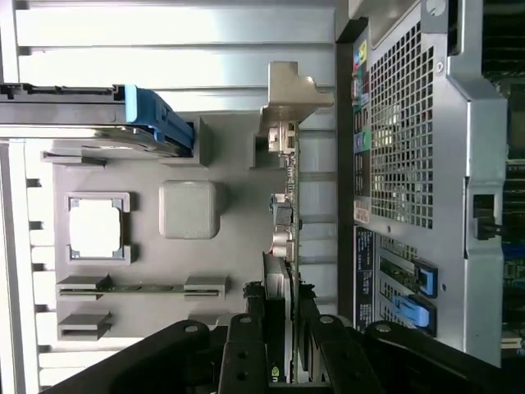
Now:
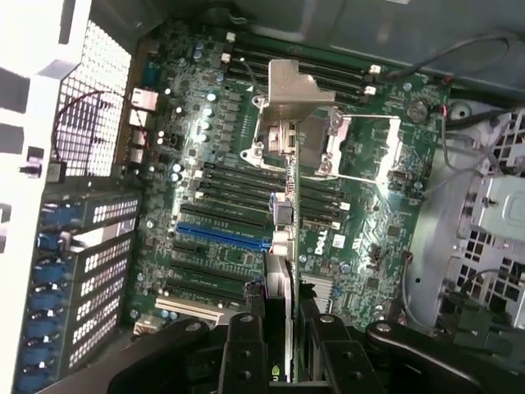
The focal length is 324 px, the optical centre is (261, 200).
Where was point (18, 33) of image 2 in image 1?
[181, 75]
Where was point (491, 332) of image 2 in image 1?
out of view
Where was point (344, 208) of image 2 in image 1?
out of view
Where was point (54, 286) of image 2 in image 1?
hidden
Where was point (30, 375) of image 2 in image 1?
out of view
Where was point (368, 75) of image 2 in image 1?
out of view
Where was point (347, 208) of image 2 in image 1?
out of view
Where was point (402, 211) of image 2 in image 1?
out of view
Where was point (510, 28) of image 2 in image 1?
out of view
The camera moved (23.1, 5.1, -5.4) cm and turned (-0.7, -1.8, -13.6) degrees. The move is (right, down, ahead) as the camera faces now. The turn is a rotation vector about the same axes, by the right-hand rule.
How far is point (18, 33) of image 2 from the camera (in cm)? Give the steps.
Match in image 1: (181, 75)
Lens distortion: small
Without the rotation = (181, 75) rotated by (0.7, 1.8, 13.6) degrees = (223, 57)
Shift in x = 223 − 18 = 205 px
Pixels from centre = 223 − 261 = -38 px
Depth = (focal length × move right − pixels from centre × move ahead) ÷ shift = (324 × 23.1 − (-38) × (-5.4)) ÷ 205 = (7484.4 − 205.2) ÷ 205 = 7279.2 ÷ 205 = 35.5 cm
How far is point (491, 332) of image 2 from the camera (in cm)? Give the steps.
Match in image 1: out of view, so can't triangulate
Depth by eye ≈ 26.9 cm
